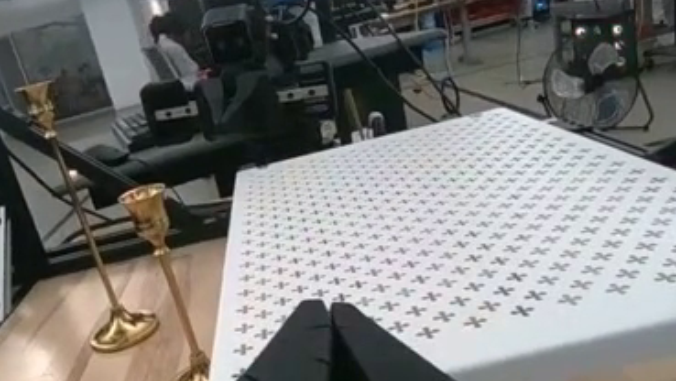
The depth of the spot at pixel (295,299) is 24.1 cm.
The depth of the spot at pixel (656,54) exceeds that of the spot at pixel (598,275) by 458.8 cm.
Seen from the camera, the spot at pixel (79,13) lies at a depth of 436.4 cm.
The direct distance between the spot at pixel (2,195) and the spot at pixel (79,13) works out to 417.4 cm.
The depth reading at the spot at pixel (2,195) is 71.2 cm.
